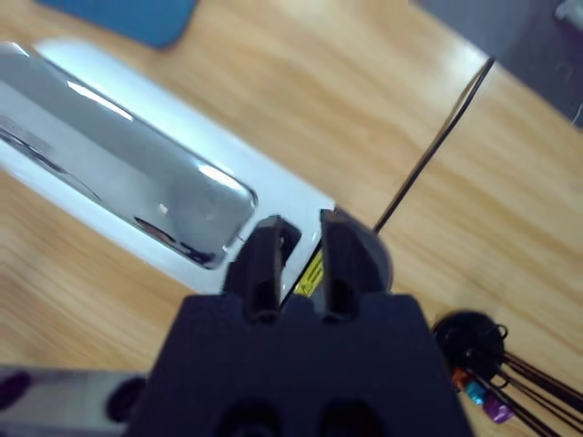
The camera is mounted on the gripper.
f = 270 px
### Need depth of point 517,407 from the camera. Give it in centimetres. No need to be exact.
27

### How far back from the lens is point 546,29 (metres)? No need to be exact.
1.13

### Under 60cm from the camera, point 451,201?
Yes

